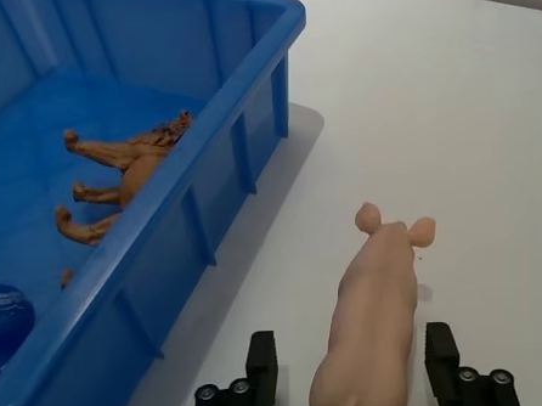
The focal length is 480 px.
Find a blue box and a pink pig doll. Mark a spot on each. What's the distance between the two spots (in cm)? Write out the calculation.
Blue box: at (213, 133), depth: about 17.2 cm
Pink pig doll: at (376, 309), depth: about 15.6 cm
Offset in the image plane: about 8.3 cm
Depth offset = 17.2 - 15.6 = 1.6 cm
Distance = sqrt(offset in the image plane^2 + depth offset^2) = sqrt(8.3^2 + 1.6^2) = 8.5 cm
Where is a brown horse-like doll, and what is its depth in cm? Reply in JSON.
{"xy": [126, 163], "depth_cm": 22.0}
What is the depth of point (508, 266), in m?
0.227
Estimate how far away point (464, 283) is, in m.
0.220
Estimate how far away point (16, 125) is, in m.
0.264
